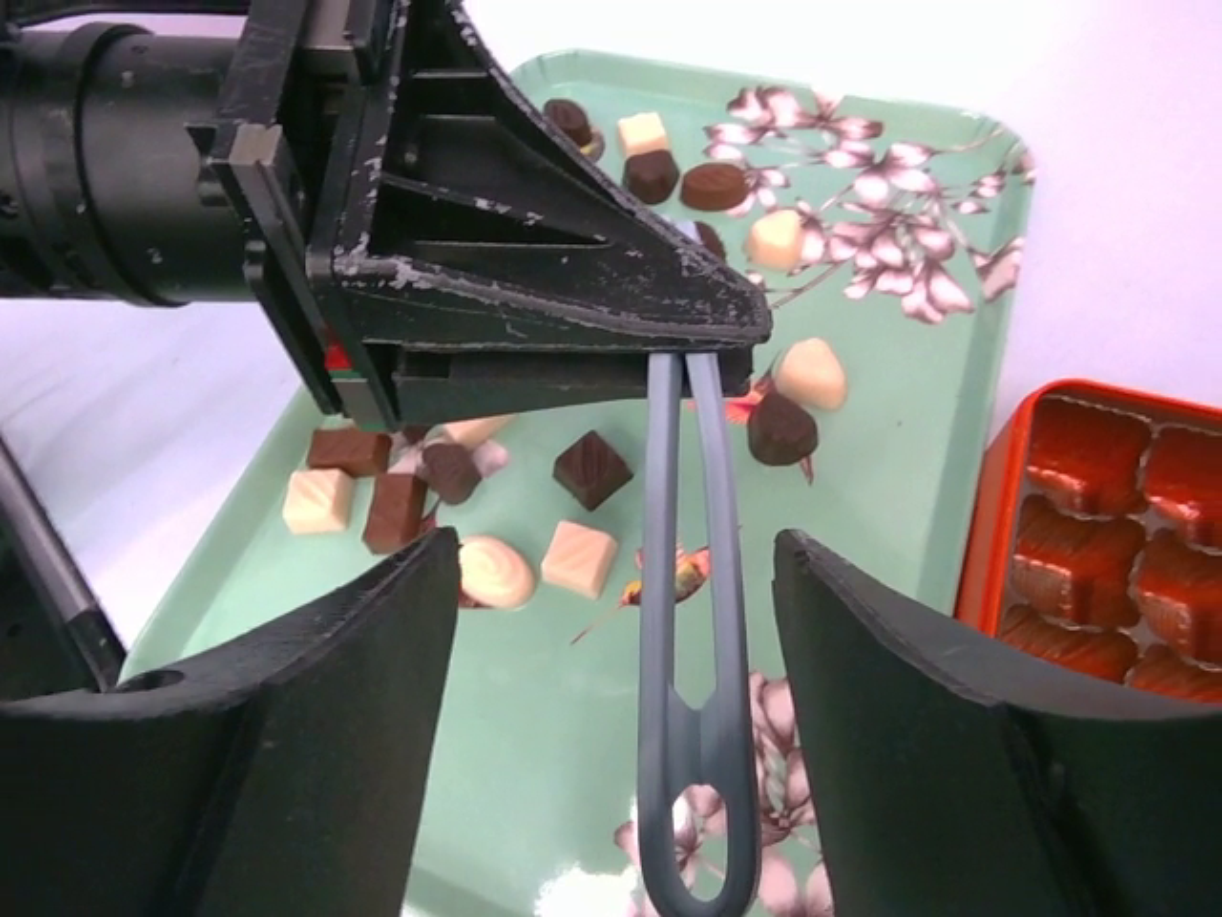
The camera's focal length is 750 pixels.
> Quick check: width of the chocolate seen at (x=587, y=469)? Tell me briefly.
1 inch, roughly.
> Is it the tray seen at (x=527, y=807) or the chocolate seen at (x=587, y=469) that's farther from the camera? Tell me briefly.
The chocolate.
